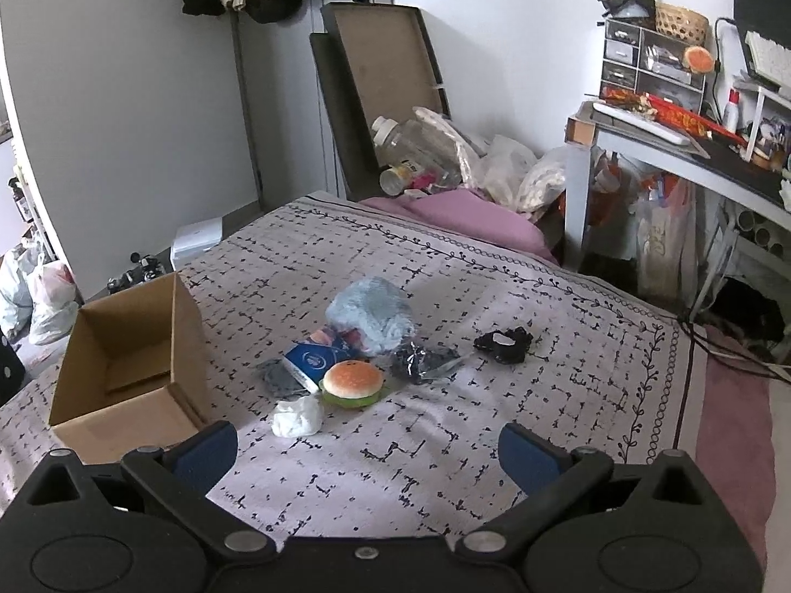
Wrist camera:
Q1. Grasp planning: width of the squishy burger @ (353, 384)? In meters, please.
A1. roughly 0.061 m

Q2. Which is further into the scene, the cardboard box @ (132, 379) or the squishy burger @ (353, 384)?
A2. the cardboard box

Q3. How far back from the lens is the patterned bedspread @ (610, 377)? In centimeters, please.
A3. roughly 40.4 cm

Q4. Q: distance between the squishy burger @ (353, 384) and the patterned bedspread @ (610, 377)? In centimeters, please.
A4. roughly 29.2 cm

